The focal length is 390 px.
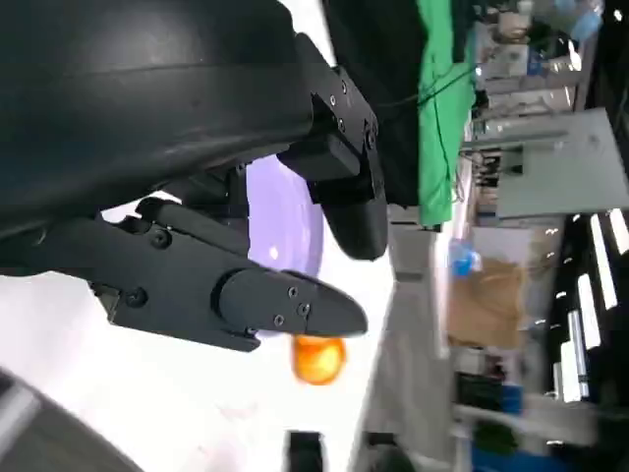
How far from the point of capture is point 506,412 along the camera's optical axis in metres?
5.567

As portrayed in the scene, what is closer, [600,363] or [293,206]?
[293,206]

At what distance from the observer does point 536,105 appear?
4.577 m

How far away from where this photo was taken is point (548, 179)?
115.7 centimetres

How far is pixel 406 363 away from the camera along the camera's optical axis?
3908 mm

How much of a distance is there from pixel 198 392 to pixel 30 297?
160mm

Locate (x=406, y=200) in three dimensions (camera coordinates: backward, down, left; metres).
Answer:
(-0.931, -0.090, -0.208)

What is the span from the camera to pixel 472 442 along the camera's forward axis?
18.741ft

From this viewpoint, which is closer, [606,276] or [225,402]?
[225,402]

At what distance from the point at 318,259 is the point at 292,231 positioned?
48 mm

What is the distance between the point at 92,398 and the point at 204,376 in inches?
4.00

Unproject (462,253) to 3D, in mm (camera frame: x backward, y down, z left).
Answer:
(-1296, 53, -478)

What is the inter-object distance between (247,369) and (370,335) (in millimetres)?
399

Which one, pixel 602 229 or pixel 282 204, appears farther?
pixel 602 229

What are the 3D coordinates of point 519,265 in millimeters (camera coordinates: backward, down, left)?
(-1300, 93, -674)

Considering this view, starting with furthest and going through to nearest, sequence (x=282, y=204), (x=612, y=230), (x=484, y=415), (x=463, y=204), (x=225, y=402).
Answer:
1. (x=484, y=415)
2. (x=612, y=230)
3. (x=463, y=204)
4. (x=282, y=204)
5. (x=225, y=402)

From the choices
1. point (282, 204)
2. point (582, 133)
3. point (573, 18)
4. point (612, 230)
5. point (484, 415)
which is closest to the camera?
point (282, 204)

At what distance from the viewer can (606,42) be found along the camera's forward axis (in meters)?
3.646

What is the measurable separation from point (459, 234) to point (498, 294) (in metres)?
0.283

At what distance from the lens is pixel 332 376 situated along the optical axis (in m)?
0.458

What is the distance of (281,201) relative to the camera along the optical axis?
0.414 meters

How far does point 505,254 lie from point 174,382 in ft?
21.684

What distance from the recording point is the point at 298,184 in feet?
1.414
